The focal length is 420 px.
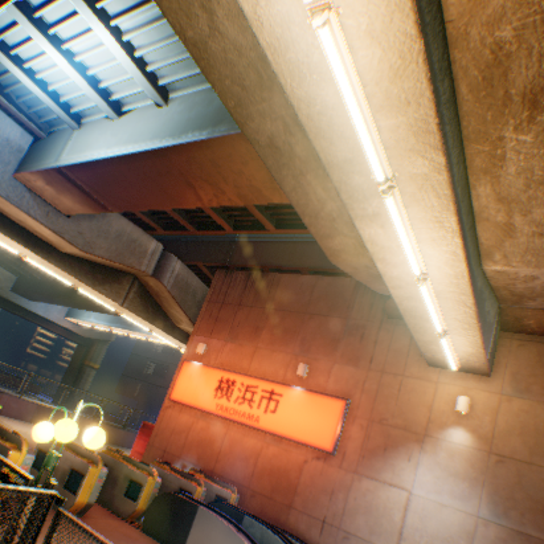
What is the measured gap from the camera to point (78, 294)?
92.4 feet

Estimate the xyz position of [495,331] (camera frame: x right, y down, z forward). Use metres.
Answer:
(5.62, 1.59, 11.20)

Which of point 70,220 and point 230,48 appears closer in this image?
point 230,48

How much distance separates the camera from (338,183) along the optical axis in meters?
6.20

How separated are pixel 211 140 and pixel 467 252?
5.08 meters

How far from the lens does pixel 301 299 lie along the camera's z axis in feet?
49.7

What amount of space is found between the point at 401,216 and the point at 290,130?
6.64 feet

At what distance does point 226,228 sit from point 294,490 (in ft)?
28.9

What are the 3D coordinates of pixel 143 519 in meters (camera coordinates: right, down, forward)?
(-2.84, 5.47, 8.53)

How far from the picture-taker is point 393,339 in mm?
12870

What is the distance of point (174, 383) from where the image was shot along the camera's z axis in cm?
1556

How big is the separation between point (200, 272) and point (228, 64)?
592 inches

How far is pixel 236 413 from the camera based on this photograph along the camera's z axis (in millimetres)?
13688

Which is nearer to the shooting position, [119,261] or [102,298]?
[119,261]

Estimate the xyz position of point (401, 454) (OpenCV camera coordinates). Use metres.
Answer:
(3.42, 4.90, 11.08)

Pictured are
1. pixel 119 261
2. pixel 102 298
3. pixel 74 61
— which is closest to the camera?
pixel 74 61

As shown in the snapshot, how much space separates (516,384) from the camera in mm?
10859

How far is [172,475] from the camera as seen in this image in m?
11.0

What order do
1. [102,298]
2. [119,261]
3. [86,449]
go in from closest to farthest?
[86,449], [119,261], [102,298]

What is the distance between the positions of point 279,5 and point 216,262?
47.1 ft

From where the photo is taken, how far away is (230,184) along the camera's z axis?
978 cm

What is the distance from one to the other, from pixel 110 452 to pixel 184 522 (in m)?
3.02

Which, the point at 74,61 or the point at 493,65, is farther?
the point at 74,61
